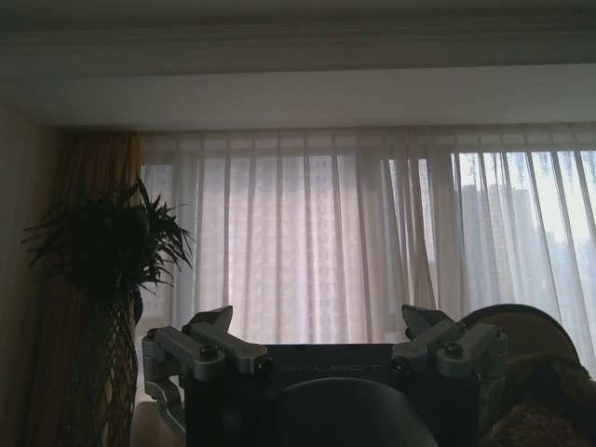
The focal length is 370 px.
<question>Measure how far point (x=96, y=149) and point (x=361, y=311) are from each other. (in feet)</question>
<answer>7.0 ft.</answer>
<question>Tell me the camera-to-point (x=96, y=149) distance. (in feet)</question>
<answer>8.3 ft.</answer>
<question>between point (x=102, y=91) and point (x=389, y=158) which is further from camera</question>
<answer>Point (x=389, y=158).</answer>
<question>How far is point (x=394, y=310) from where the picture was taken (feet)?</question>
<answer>7.9 ft.</answer>
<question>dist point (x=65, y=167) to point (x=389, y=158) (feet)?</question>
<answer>7.4 ft.</answer>
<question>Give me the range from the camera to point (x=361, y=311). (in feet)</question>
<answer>8.0 ft.</answer>
